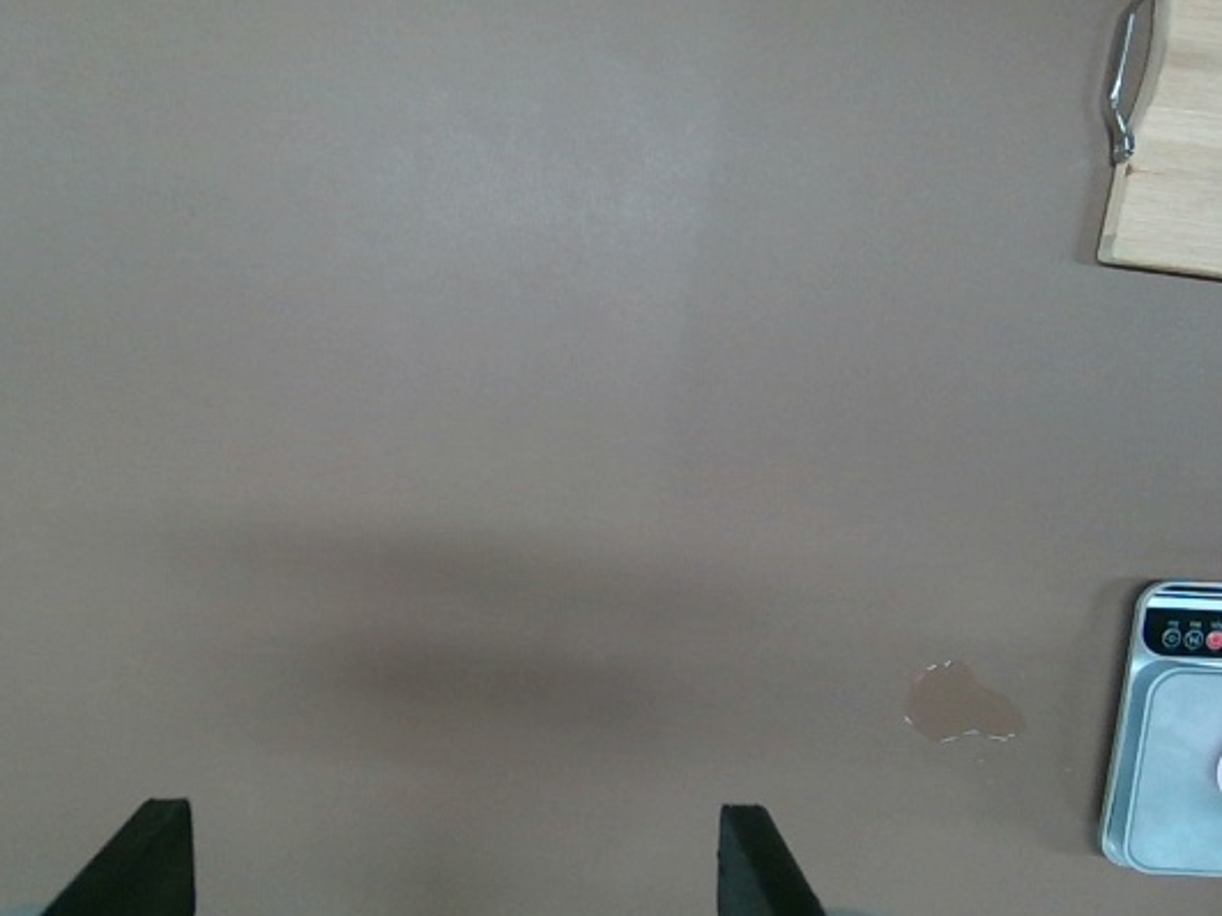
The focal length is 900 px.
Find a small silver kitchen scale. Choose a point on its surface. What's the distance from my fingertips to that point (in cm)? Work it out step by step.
Where the fingertips would meet: pixel (459, 823), depth ≈ 16.4 cm
Small silver kitchen scale: pixel (1177, 781), depth ≈ 58.0 cm
Forward = object depth - fingertip depth = 58.0 - 16.4 = 41.6 cm
Right of the fingertips ≈ 44.4 cm
Down from the fingertips ≈ 13.1 cm
Straight-line distance = sqrt(forward^2 + right^2 + down^2) = sqrt(41.6^2 + 44.4^2 + 13.1^2) = 62.2 cm
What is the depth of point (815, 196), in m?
0.552
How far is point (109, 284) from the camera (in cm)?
56.4
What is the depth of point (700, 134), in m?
0.546
